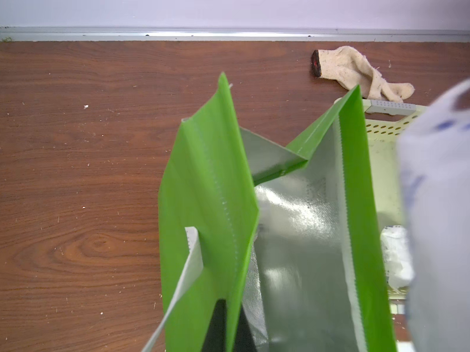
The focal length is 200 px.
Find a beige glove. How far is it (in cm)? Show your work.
Location: (342, 65)
Opposite edges: (313, 53), (411, 94)
Size in pixels = √((411 - 313)² + (94 - 53)²) = 106 px
Physical size ≈ 22.1 cm
Distance = focal length · physical size / size in pixels = 200 · 22.1 / 106 = 41.7 cm
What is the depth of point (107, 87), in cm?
38.1
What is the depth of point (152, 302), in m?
0.307
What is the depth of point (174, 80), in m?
0.398
